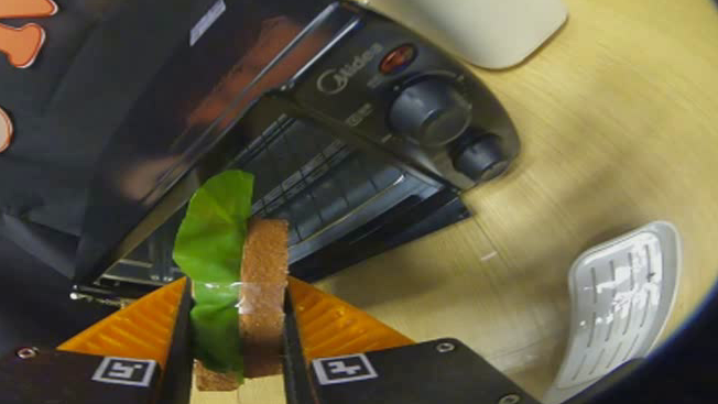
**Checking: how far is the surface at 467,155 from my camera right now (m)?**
Close to 0.193 m.

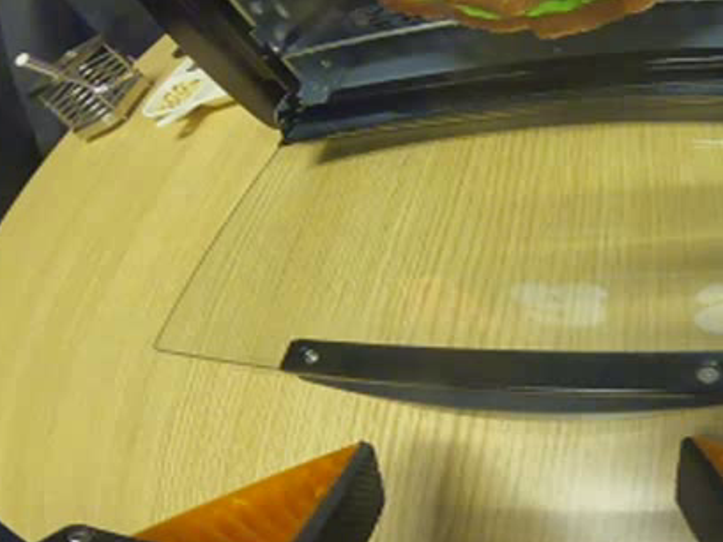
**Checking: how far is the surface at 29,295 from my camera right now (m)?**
Close to 0.469 m.

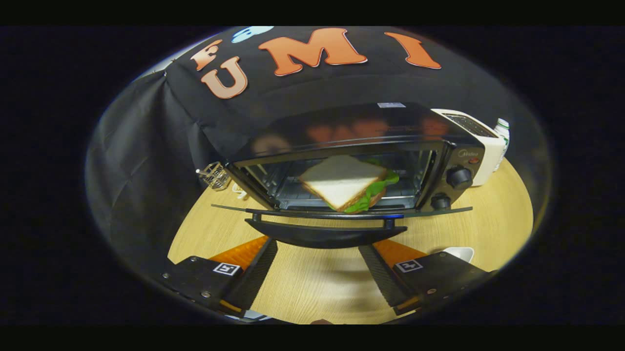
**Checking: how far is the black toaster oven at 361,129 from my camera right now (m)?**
Close to 0.185 m.

